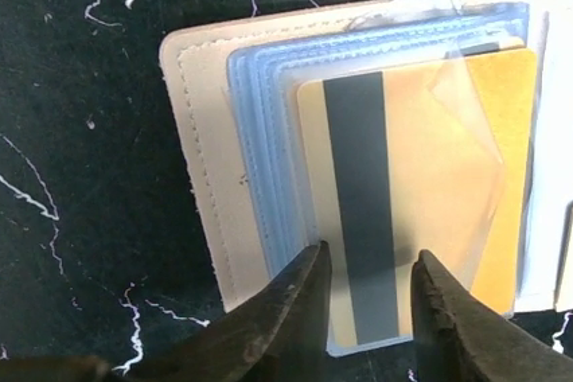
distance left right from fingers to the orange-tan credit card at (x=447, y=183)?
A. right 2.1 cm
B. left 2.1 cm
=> A. right 2.1 cm
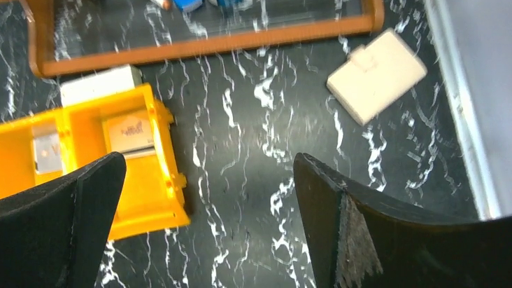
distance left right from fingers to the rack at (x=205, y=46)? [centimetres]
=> Left 1.2 cm
